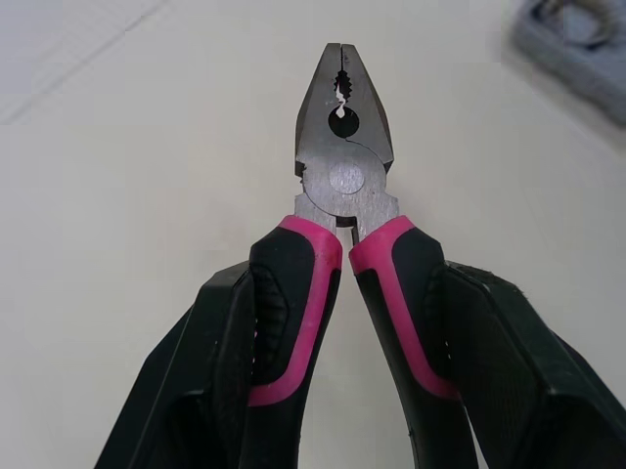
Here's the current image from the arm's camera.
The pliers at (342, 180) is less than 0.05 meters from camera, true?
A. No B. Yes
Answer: A
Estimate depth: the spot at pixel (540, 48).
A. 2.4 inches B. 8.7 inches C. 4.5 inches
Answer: B
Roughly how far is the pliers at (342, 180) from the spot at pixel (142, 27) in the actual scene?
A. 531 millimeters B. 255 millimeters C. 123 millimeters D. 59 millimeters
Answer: B
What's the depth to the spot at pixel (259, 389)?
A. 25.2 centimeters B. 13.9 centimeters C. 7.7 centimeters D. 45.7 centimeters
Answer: C
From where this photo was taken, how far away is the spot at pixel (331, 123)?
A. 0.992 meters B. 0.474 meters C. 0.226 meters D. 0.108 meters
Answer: D
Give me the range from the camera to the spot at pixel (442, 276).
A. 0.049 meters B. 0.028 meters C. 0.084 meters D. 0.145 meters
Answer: C
